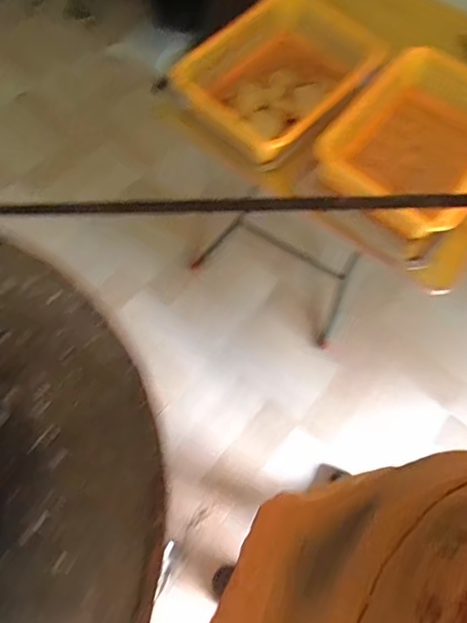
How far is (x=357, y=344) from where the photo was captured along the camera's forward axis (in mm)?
1550

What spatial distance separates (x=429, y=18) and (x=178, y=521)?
140.2 centimetres

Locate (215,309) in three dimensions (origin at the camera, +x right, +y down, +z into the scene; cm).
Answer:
(-5.2, -0.9, 146.5)

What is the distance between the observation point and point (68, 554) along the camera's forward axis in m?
0.538

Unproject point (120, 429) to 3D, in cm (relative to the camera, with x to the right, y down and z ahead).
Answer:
(-13.1, 13.4, 60.4)

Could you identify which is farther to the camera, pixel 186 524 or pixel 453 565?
pixel 186 524

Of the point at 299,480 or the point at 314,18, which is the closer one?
the point at 314,18

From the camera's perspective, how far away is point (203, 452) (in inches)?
55.89

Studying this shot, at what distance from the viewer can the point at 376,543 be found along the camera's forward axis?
43.0cm

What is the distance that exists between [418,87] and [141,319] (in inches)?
34.78

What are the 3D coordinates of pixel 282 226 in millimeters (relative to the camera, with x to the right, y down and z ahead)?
(157, -275, 1613)

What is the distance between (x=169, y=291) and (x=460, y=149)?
2.663 feet

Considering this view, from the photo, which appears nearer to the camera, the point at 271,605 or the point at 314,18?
the point at 271,605

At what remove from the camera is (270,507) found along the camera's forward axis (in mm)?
740

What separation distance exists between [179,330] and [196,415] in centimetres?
23.5

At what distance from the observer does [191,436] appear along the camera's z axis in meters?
1.409

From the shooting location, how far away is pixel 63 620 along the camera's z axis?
0.523m

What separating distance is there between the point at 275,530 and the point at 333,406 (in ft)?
2.869

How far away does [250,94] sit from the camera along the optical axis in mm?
996

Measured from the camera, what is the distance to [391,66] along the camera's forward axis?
1.001 meters

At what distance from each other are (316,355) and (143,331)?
51.1cm

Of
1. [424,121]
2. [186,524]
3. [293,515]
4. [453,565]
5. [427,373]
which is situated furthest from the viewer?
[427,373]

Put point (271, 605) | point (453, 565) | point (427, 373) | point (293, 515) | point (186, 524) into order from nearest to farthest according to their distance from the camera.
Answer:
point (453, 565)
point (271, 605)
point (293, 515)
point (186, 524)
point (427, 373)
